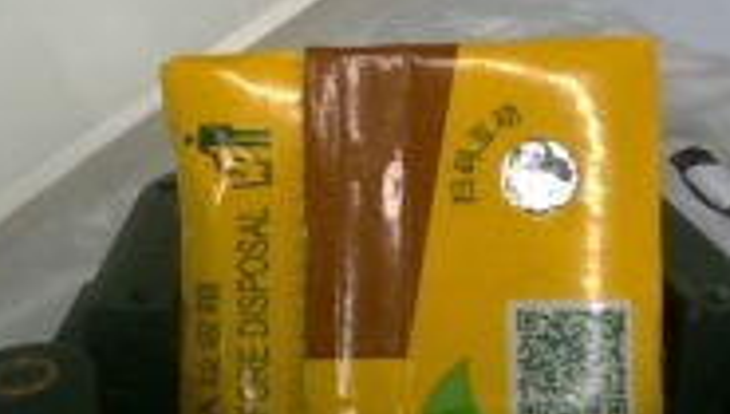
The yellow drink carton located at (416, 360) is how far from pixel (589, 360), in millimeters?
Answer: 15 millimeters
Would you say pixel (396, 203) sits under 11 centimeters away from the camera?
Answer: yes
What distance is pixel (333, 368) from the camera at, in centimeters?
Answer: 7.5 centimeters
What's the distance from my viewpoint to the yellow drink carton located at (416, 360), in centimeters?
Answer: 7.5 centimeters
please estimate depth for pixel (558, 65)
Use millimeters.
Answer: 76 millimeters
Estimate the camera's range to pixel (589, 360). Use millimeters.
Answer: 76 millimeters
